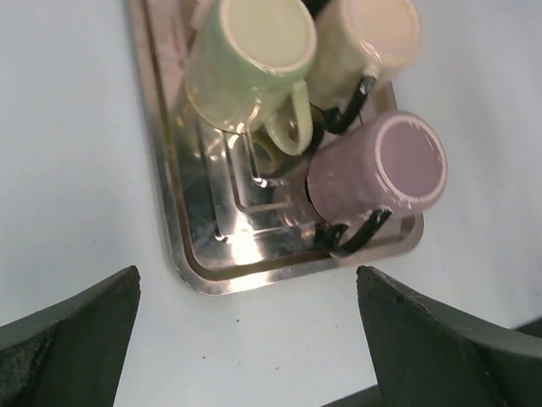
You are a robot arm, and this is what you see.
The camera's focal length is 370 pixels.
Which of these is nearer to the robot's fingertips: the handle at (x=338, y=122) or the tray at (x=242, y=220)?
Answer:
Pretty sure it's the tray.
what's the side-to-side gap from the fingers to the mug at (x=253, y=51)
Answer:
About 0.4cm to the right.
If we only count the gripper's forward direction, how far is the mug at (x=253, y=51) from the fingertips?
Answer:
Looks like 16.7cm.
